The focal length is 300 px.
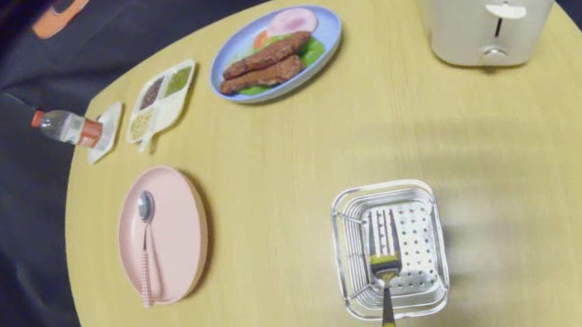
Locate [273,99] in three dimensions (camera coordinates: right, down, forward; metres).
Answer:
(-0.030, -0.102, 0.408)

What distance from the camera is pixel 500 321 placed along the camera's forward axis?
0.625 feet

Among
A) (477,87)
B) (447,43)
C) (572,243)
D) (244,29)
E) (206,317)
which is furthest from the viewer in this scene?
(244,29)

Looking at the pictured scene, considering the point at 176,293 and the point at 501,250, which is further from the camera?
the point at 176,293

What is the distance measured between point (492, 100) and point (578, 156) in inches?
5.06

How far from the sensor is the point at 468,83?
30.0 cm

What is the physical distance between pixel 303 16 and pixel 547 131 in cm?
40.1

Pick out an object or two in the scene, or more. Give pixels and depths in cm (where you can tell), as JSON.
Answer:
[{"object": "cutlery holder", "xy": [418, 248], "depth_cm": 24.6}, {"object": "table", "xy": [534, 189], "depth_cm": 22.5}, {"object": "toaster", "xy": [485, 2]}]

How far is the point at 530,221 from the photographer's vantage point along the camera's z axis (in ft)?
0.71

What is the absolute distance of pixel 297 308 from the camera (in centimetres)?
29.7

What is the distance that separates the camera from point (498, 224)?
0.23m

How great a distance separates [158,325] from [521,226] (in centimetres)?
55.6

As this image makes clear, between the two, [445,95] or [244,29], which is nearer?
[445,95]

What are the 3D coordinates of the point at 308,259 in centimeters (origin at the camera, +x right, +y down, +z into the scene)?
(1.6, 11.9, 30.9)

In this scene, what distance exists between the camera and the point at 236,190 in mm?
383

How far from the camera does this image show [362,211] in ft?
0.85

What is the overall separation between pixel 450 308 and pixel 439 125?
226mm

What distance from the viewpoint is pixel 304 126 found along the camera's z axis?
1.208ft
